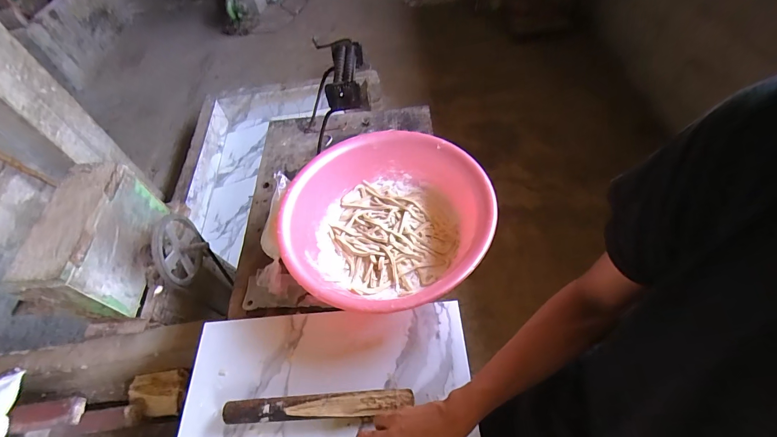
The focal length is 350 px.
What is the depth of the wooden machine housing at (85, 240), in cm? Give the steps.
Endpoints: (115, 163), (68, 311)
Real size ~ 40.0 cm
Apparent size = sqrt((115 - 68)**2 + (311 - 163)**2) = 155 px
Distance = focal length * real size / apparent size = 350 * 40.0 / 155 = 90.3 cm
